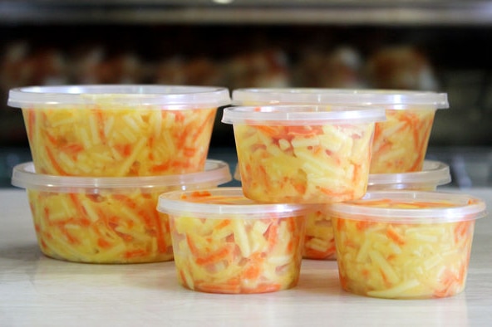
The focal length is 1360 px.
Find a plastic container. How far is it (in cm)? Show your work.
Location: (118, 128)
Edge pixels: (27, 128), (211, 128)
Size in the image = 211 - 27 = 184 px
Real size: about 10.0 cm
Depth = focal length * real size / size in the image = 1360 * 10.0 / 184 = 73.9 cm
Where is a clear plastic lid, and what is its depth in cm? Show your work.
Location: (119, 95)
Edge pixels: (9, 95), (228, 95)
Size in the image = 228 - 9 = 219 px
Real size: about 12.1 cm
Depth = focal length * real size / size in the image = 1360 * 12.1 / 219 = 75.1 cm
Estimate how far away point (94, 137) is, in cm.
72.8
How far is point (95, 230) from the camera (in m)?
0.737
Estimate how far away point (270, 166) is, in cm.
67.0
